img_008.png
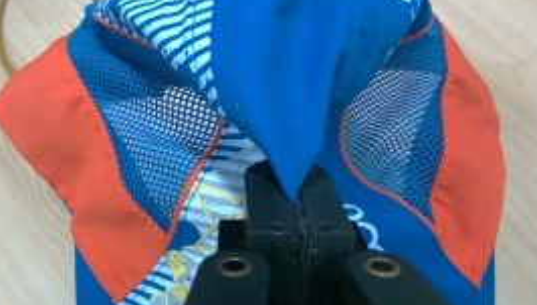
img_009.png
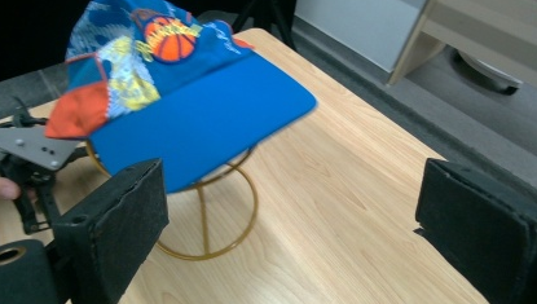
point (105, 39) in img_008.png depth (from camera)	13.9 centimetres.
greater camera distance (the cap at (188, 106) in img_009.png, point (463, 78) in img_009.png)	Point (463, 78) in img_009.png.
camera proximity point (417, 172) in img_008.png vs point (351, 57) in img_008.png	Point (351, 57) in img_008.png.
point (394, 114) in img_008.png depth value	14.3 centimetres.
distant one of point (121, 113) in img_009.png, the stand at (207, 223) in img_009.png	The stand at (207, 223) in img_009.png.
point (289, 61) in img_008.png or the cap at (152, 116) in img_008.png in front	Point (289, 61) in img_008.png.
